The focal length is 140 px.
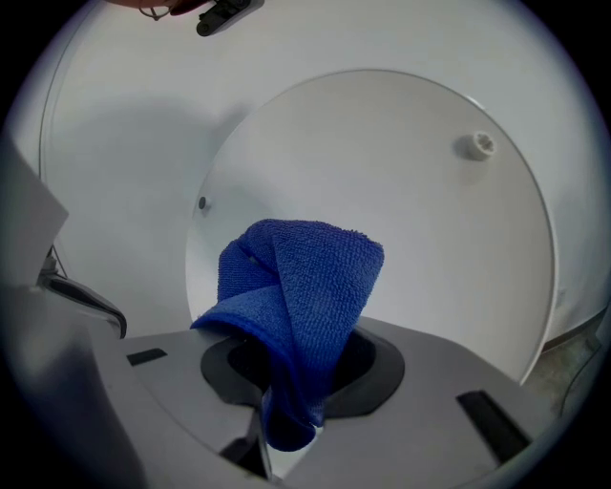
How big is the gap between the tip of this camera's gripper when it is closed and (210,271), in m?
0.125

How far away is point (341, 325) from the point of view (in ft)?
0.200

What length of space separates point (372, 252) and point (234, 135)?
0.185m

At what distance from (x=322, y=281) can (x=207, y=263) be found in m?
0.158

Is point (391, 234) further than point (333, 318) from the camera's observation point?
Yes

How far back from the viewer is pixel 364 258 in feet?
0.233

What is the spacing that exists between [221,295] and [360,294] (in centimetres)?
10.1

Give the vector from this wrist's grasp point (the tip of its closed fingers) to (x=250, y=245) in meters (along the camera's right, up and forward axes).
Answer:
(-0.036, 0.049, 0.000)

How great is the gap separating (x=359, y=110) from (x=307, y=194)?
0.080 meters

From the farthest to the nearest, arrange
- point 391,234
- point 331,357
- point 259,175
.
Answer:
1. point 259,175
2. point 391,234
3. point 331,357

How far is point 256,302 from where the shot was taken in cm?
7.4

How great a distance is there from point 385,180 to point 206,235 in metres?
0.197

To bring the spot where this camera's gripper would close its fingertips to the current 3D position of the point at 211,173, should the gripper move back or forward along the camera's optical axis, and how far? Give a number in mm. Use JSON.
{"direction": "forward", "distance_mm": 46}

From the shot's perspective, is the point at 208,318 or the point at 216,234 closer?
the point at 208,318

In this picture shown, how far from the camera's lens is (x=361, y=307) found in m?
0.065

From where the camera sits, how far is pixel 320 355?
0.061 metres

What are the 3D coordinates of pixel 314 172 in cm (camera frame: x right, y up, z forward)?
(0.6, 5.4, 10.6)

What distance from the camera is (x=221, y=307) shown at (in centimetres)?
6.7

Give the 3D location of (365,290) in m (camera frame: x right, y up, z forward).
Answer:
(0.029, -0.025, 0.067)

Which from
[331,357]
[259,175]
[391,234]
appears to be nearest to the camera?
[331,357]

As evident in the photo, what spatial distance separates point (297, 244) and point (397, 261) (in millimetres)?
68

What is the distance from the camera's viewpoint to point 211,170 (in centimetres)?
15.3

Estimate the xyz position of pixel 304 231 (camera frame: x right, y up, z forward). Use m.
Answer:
(-0.002, 0.006, 0.086)

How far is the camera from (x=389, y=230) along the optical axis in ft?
0.291

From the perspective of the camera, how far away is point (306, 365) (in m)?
0.060

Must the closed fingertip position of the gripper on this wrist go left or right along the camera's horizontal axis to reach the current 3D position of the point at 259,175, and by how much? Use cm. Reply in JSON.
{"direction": "left", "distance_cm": 3.9}
